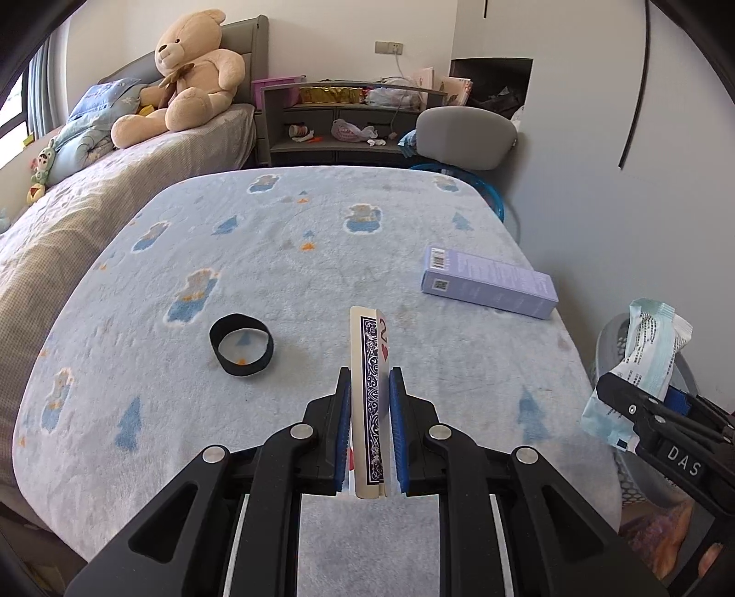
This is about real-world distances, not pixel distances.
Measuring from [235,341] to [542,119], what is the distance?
0.995m

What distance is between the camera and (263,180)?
1.558 ft

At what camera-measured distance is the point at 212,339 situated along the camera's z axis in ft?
0.704

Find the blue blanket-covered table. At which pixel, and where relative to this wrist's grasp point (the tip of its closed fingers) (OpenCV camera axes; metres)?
(276, 257), offset (-0.109, -0.101, 0.185)

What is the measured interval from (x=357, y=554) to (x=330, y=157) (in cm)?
143.1

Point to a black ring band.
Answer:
(241,345)

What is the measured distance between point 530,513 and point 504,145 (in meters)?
1.060

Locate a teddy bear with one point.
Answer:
(184,78)

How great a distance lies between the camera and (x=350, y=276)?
302 mm

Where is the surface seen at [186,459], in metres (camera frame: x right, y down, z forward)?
(-0.137, 0.109, 0.158)

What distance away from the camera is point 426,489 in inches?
2.59

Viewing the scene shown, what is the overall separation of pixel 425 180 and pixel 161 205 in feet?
1.756

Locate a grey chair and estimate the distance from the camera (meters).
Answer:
[464,138], 0.758 meters

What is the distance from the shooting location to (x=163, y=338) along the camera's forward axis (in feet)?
0.747

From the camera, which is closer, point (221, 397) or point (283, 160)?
point (221, 397)

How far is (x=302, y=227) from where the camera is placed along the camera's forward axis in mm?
363

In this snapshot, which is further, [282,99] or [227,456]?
[282,99]

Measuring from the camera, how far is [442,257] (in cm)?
28.3

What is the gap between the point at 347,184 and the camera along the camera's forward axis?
46.9cm

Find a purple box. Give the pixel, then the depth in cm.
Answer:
(487, 287), 26.6 cm

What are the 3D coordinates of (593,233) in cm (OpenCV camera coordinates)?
(54.7, -19.5, 50.6)
